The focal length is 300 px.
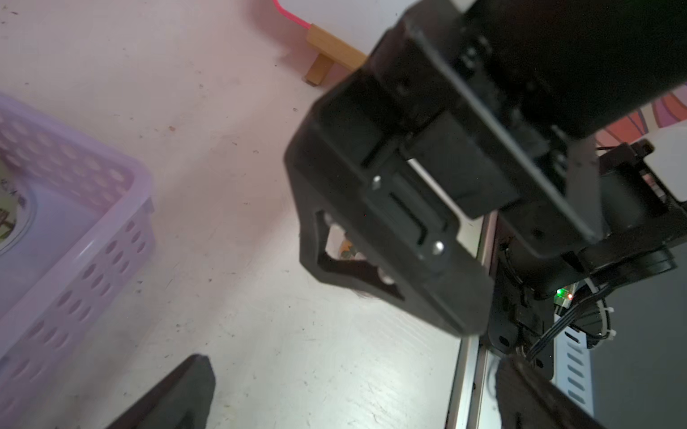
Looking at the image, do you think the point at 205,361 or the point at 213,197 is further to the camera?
the point at 213,197

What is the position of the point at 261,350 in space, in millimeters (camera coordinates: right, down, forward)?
(-57, 89, 217)

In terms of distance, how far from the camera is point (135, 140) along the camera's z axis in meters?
0.266

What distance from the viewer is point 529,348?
25.9 cm

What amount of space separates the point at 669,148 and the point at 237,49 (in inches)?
16.38

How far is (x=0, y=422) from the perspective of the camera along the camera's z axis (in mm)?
157

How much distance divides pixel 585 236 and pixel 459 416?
0.722ft

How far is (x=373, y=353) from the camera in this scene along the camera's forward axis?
23.8 centimetres

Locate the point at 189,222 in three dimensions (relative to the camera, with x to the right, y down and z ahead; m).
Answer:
(-0.123, 0.006, 0.245)

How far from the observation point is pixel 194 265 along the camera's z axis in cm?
23.1

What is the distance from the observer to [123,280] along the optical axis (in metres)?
0.203

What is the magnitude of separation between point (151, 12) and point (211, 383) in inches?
16.19

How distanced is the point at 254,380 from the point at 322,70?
0.319 meters

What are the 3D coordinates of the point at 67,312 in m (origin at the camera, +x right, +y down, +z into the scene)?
(-0.141, 0.047, 0.160)

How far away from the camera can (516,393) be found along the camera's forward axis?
3.35 inches

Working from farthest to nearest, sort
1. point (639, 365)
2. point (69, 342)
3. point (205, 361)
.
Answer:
1. point (639, 365)
2. point (69, 342)
3. point (205, 361)

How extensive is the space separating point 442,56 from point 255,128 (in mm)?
279

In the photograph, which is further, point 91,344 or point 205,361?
point 91,344

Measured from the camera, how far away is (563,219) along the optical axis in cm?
6.7

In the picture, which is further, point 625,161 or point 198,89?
point 198,89

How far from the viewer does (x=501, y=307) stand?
281mm

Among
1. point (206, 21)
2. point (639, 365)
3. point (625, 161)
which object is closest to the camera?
point (625, 161)

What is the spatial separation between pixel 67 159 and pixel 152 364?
128 mm
